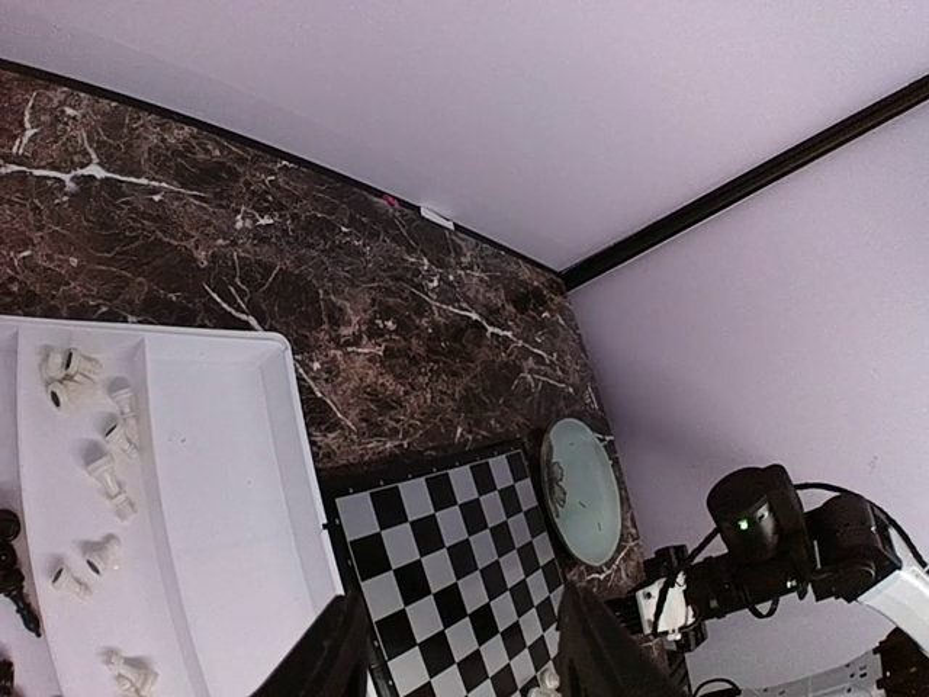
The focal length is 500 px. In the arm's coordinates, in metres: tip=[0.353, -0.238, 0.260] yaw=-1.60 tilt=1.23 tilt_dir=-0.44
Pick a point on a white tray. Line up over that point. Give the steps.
White tray: at (227, 574)
Where the gripper would land: (155, 613)
Gap right in the image ≈ 0.043 m
Gap up in the image ≈ 0.035 m
Image right, in the arm's axes = (cos(yaw), sin(yaw)) = (cos(-1.60), sin(-1.60)) = (-0.029, -1.000)
Image up, in the arm's axes = (-sin(yaw), cos(yaw)) = (1.000, -0.029)
Move = gap right · image right + gap up · image up = 0.043 · (-0.029, -1.000) + 0.035 · (1.000, -0.029) = (0.034, -0.044) m
Goal = tip + move = (0.353, -0.238) + (0.034, -0.044) = (0.387, -0.282) m
Length of the move = √(0.034² + (-0.044)²) = 0.056 m
Lined up already (within 0.02 m)? 0.056 ≥ 0.02, so no
